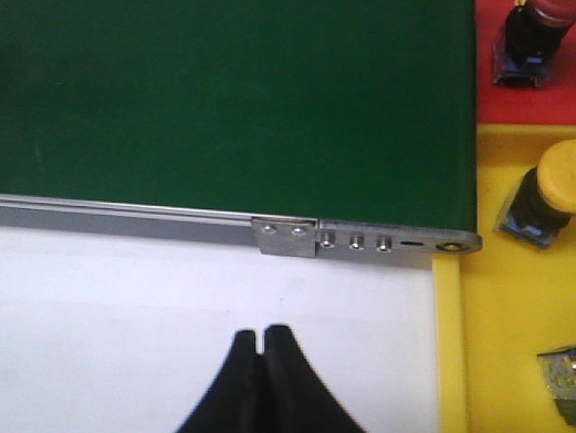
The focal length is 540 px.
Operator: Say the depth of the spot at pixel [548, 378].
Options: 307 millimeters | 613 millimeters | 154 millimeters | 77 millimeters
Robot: 307 millimeters
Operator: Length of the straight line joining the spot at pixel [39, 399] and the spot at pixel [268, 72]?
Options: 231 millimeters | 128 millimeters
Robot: 231 millimeters
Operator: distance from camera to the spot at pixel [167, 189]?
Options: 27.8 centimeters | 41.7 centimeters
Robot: 27.8 centimeters
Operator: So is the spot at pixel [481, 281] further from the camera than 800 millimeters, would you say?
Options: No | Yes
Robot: No
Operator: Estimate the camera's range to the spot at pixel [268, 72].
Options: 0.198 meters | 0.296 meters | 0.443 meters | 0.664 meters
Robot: 0.296 meters
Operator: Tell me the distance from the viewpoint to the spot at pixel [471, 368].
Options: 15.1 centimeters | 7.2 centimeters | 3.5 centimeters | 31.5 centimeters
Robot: 31.5 centimeters
